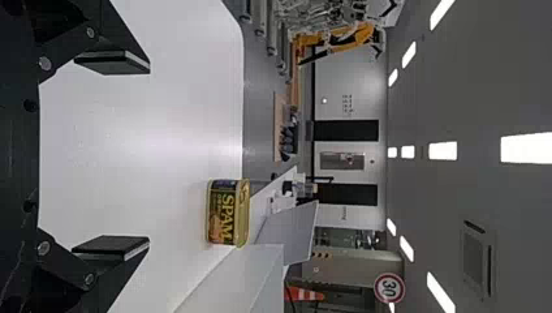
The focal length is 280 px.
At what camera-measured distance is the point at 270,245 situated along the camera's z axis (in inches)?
21.83

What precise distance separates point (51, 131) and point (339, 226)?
11.215 m

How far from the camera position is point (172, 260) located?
1.150 ft

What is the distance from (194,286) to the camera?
0.400 meters

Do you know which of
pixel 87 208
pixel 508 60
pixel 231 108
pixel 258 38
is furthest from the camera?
pixel 258 38

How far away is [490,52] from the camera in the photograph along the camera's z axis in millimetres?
3428

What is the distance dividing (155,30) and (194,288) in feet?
1.132

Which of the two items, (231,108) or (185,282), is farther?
(231,108)

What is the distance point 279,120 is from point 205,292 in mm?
4745

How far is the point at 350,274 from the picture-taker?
793.3 centimetres

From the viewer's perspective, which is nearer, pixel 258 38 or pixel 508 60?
pixel 508 60

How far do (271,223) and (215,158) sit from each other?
756 millimetres

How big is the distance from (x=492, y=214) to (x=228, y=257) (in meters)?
3.799

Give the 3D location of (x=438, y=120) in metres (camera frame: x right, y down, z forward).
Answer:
(3.037, -0.655, 5.259)

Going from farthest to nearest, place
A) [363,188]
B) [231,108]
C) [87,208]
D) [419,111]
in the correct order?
[363,188], [419,111], [231,108], [87,208]

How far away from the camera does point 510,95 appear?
2.973 metres

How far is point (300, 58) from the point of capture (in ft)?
21.470

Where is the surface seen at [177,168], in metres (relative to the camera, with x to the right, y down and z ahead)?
(-0.128, 0.017, 0.365)

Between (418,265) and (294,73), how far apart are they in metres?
5.047

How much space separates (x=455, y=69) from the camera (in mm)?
4495

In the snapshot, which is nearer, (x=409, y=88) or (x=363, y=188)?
(x=409, y=88)

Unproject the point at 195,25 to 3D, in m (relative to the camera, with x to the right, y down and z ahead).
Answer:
(-0.121, -0.196, 0.423)

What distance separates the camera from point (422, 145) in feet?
20.459
